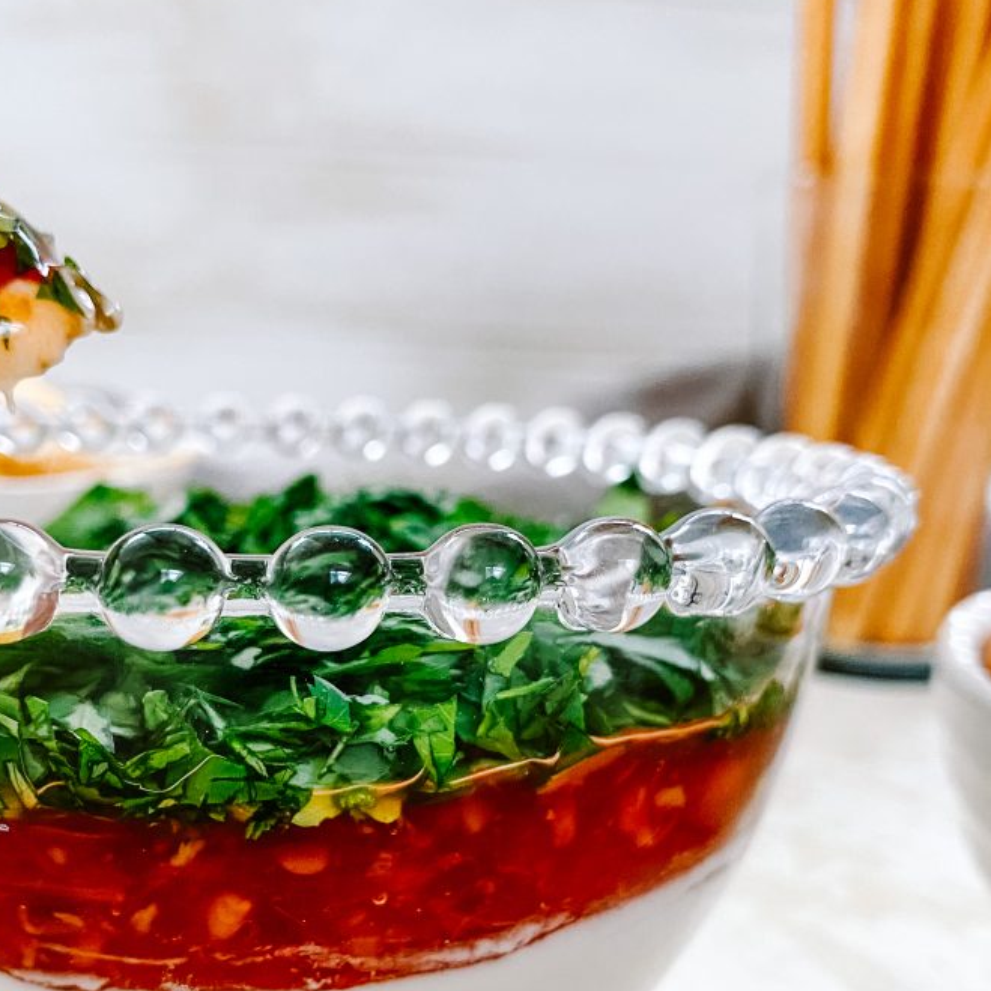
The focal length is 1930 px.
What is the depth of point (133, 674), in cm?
18.5
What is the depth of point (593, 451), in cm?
29.8
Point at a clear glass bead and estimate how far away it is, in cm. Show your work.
Position in the image: (163, 587)
Edge pixels: (101, 614), (224, 560)
Apparent span = √((224 − 101)² + (614 − 560)²) = 134 px
Actual span ≈ 1.2 cm
Distance from the camera = focal length × actual span / apparent span = 1930 × 1.2 / 134 = 17.3 cm
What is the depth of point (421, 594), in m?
0.178
